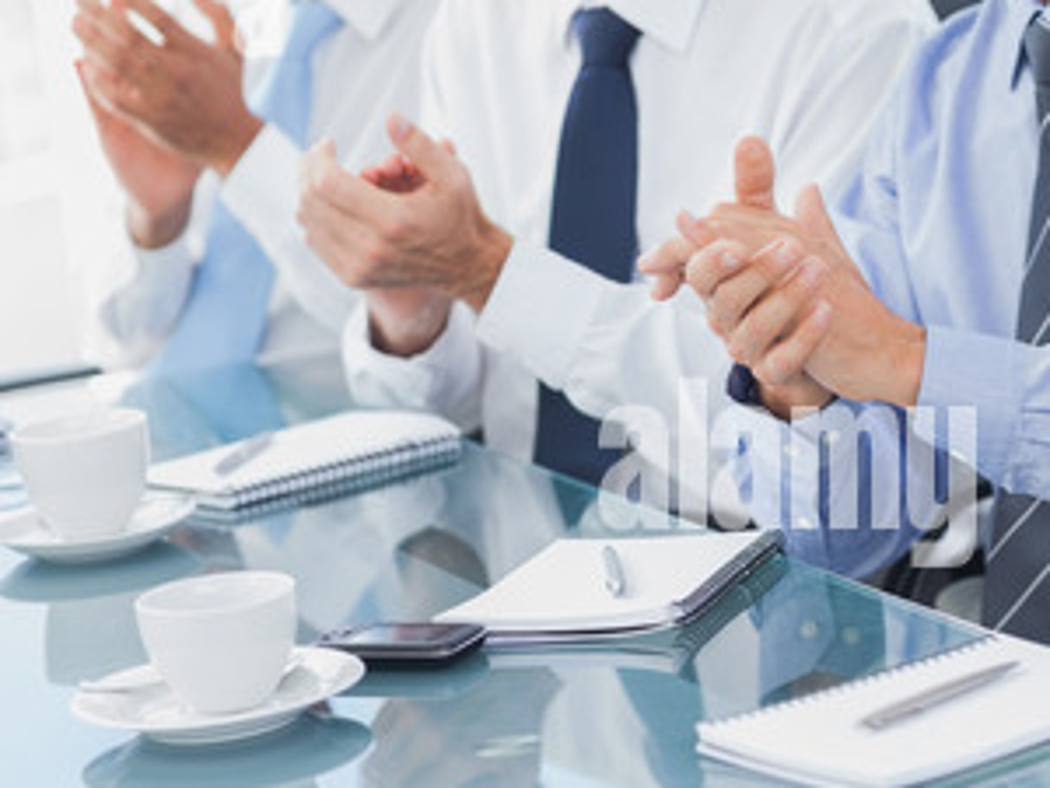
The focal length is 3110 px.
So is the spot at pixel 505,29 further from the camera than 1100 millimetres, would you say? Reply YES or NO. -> YES
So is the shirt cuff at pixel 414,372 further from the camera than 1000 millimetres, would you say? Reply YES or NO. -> YES
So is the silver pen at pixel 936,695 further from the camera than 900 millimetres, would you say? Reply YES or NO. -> YES
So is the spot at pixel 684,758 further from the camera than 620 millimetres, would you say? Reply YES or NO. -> YES
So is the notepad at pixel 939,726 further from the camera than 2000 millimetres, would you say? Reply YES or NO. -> NO
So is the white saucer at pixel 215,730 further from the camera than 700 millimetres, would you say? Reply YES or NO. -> YES
